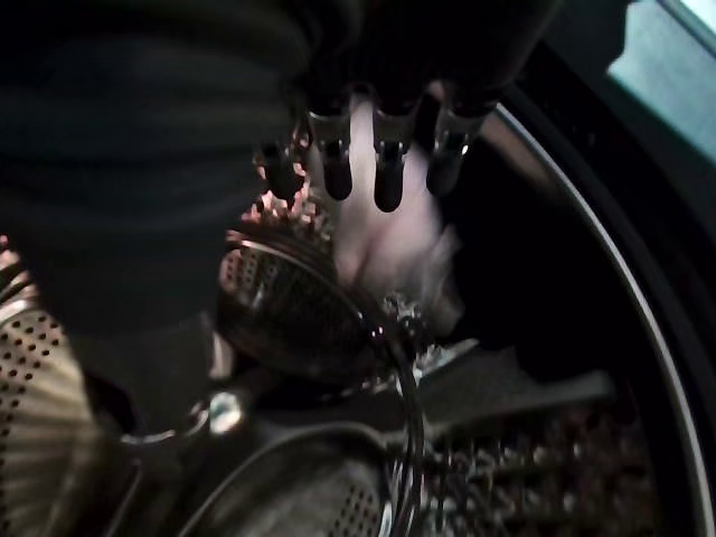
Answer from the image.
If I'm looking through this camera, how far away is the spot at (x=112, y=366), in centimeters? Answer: 10.1
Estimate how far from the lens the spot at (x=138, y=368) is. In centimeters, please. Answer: 10.6
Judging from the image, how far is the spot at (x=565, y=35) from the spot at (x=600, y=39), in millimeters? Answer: 15
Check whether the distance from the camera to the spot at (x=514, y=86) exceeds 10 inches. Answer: no
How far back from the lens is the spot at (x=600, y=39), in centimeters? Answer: 16.1
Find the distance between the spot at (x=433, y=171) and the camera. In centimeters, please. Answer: 13.7
